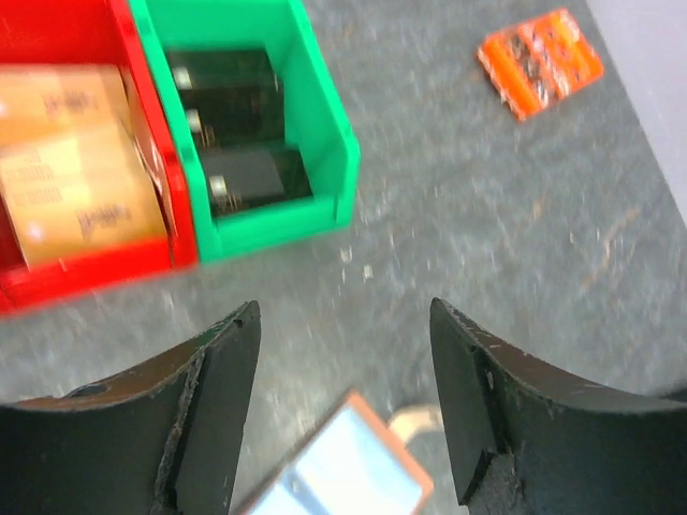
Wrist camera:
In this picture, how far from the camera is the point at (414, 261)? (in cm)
39.0 centimeters
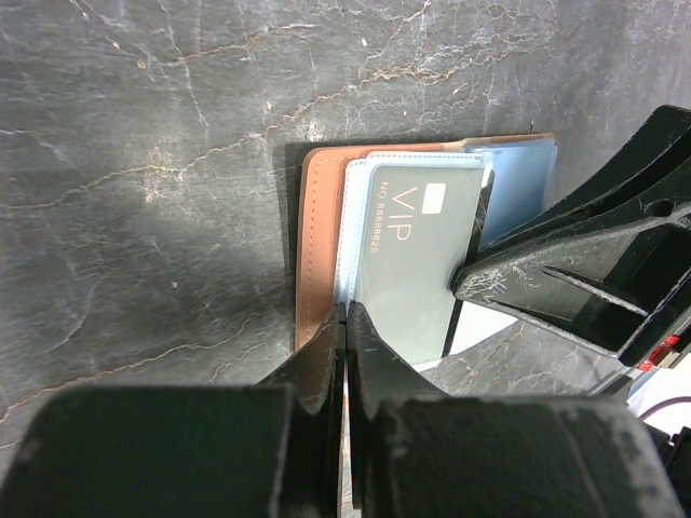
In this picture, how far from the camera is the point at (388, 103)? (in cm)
14.4 centimeters
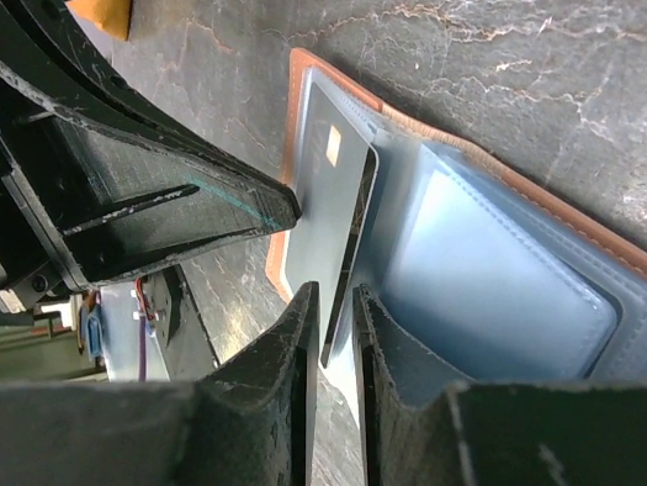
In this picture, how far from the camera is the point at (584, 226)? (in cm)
9.4 centimeters
